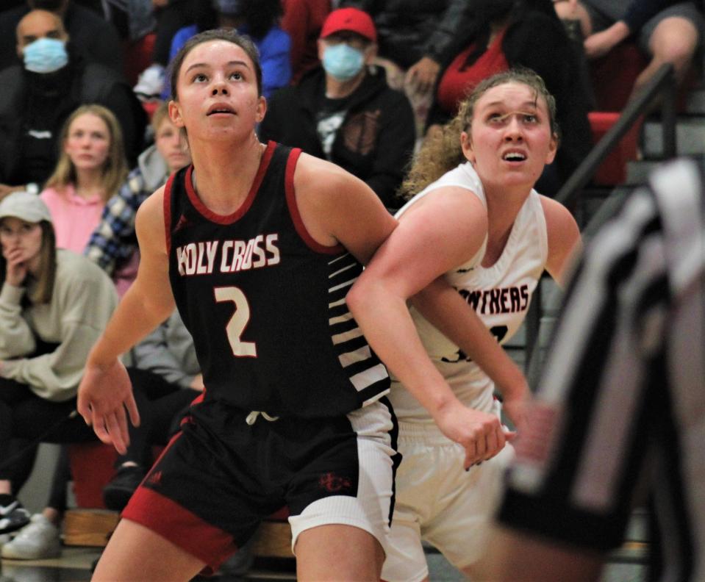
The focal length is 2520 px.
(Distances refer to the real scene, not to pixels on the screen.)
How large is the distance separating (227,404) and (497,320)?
84 centimetres

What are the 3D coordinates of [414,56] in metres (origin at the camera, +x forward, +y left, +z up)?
(13.83, -0.34, 1.28)

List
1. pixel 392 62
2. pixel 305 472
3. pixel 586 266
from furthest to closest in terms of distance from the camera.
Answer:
pixel 392 62
pixel 305 472
pixel 586 266

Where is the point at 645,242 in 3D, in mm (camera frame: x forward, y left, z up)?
(2225, -258, 43)

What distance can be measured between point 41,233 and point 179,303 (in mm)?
5102

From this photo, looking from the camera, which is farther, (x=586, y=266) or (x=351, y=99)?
(x=351, y=99)

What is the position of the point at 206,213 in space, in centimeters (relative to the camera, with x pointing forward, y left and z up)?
(596, 34, 18)

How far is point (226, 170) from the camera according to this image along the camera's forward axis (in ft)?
19.6

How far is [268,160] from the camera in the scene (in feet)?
19.5

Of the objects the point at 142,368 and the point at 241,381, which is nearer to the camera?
the point at 241,381

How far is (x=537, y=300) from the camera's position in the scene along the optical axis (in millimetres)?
9969

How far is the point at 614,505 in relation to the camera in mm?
2283

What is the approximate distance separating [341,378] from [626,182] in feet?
17.2

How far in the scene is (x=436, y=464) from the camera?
6.35 metres

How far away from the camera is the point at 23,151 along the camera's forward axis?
1352 cm

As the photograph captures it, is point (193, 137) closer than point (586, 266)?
No

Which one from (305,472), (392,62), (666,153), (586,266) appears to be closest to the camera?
(586,266)

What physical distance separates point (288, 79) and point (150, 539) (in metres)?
7.80

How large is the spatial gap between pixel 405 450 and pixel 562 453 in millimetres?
4065

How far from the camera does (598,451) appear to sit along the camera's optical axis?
226 cm

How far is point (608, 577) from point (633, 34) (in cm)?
462

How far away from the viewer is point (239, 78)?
6.11 meters

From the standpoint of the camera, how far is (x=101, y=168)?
12.5m
